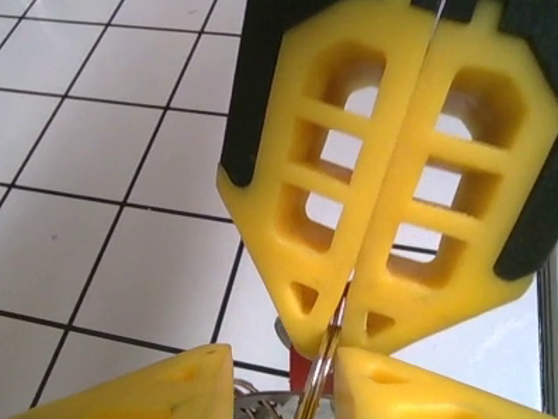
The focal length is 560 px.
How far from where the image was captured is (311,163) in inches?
3.61

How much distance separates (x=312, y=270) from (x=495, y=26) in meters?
0.047

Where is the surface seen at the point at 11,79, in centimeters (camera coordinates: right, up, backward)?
(-25.3, 12.3, -51.5)

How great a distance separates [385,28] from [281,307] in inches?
1.96

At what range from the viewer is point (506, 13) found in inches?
2.74

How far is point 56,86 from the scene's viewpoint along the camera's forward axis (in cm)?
50.4

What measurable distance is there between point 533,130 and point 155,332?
0.330 m

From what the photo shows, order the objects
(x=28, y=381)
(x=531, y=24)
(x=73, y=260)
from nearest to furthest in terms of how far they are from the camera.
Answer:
(x=531, y=24) < (x=28, y=381) < (x=73, y=260)

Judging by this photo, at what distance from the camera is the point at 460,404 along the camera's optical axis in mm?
73

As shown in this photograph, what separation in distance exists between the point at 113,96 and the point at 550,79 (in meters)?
0.465

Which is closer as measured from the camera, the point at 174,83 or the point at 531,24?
the point at 531,24

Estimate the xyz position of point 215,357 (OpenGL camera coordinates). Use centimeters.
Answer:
(-1.0, -2.2, -8.5)

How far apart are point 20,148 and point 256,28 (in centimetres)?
44.4

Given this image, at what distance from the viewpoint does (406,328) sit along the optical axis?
0.093m

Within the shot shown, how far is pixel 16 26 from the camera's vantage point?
0.559 meters

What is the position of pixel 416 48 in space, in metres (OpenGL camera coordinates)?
(0.019, 0.022, -0.075)

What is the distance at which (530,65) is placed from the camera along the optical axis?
7.2 centimetres

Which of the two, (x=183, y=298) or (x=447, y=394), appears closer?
(x=447, y=394)

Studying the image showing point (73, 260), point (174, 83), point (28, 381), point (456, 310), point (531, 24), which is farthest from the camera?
point (174, 83)

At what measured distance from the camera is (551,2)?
68 millimetres

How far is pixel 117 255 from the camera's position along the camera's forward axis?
404mm

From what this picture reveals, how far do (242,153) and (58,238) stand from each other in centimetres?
36.5
